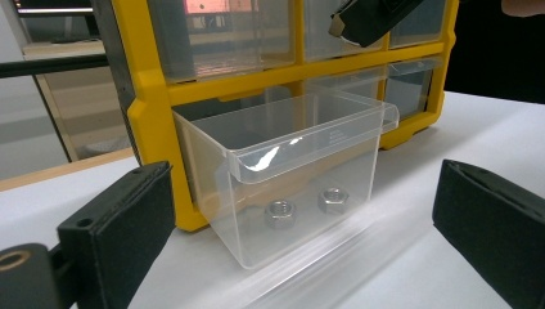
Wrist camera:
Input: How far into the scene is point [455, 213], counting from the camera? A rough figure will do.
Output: ~7 cm
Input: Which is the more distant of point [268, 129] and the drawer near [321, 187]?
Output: Point [268, 129]
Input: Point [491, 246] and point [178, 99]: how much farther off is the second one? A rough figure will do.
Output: ~12 cm
